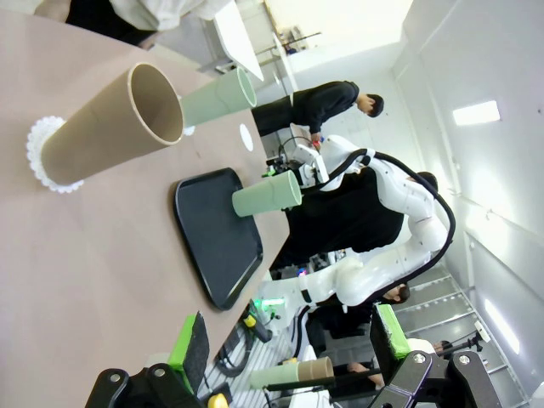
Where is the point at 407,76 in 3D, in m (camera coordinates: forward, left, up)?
(4.233, -2.157, 2.072)

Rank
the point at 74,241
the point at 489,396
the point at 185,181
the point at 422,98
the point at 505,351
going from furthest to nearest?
the point at 422,98 > the point at 505,351 > the point at 185,181 > the point at 74,241 > the point at 489,396

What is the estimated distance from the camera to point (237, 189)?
817 mm

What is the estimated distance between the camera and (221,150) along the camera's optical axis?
2.618 ft

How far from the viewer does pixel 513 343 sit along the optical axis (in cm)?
253.2

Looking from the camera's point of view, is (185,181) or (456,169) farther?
(456,169)

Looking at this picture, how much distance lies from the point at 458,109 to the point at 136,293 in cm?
386.2

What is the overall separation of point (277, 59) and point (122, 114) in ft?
12.62

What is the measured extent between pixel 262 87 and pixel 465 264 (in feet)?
12.45

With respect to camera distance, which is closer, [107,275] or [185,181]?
[107,275]

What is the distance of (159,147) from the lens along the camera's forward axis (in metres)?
0.27

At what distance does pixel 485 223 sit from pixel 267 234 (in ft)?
11.19

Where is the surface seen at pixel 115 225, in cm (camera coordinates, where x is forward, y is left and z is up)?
(38.0, 20.6, -2.2)

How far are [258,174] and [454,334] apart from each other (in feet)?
12.43

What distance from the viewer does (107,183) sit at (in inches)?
15.11

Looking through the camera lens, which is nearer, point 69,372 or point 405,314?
point 69,372

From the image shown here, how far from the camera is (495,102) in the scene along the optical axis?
230.8cm

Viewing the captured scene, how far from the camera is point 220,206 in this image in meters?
0.70

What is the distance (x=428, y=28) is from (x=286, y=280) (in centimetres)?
370.7

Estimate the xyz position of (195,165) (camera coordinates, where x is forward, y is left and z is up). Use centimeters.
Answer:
(64.4, 15.7, 9.3)

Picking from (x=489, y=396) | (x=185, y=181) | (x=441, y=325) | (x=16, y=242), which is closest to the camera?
(x=489, y=396)

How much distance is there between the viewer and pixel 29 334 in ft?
0.70

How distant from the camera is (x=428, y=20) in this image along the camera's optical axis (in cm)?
295.2
